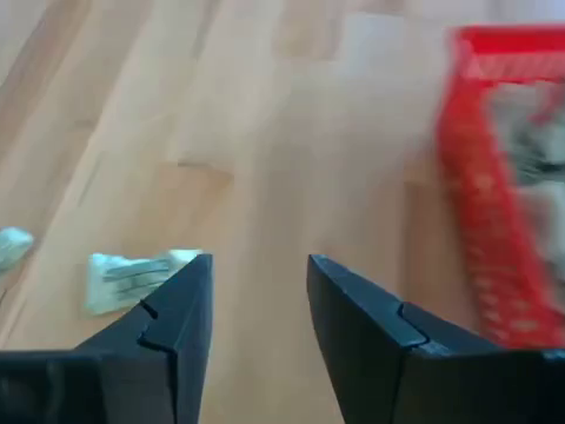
[request] Estimate the sideways and vertical offset of the red basket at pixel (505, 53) from the gripper's line of sight.
[reply] right 11.4cm and up 6.1cm
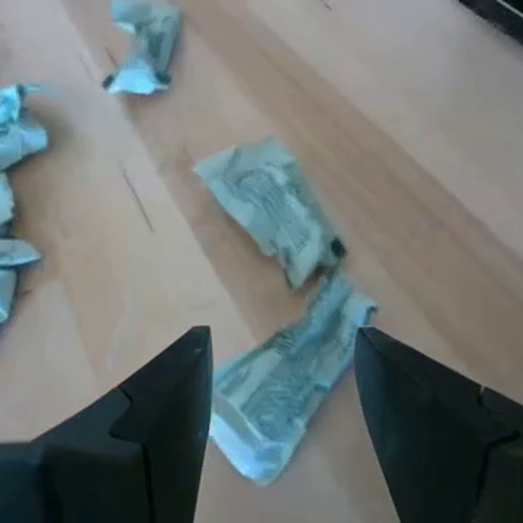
[request] Estimate the sideways and vertical offset of the pale sachet at pixel (253, 176) from the gripper's line of sight.
[reply] left 0.7cm and up 3.1cm
